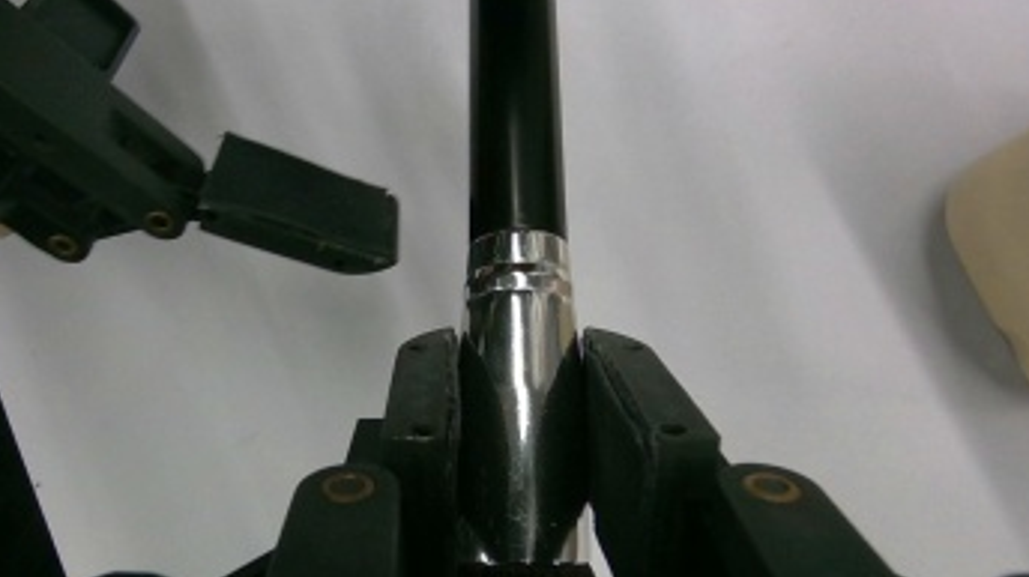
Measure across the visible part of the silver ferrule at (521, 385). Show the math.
Actual size ~ 4.1 cm
Edges: (521, 231), (521, 560)
Size in pixels = 560 - 231 = 329 px
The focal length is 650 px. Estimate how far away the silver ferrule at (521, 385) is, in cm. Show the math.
Distance from the camera = focal length * actual size / size in pixels = 650 * 4.1 / 329 = 8.1 cm
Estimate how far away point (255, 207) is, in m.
0.13
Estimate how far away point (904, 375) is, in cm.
19.7
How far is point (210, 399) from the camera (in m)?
0.21
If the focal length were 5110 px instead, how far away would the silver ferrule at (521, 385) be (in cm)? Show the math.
Distance from the camera = focal length * actual size / size in pixels = 5110 * 4.1 / 329 = 63.7 cm
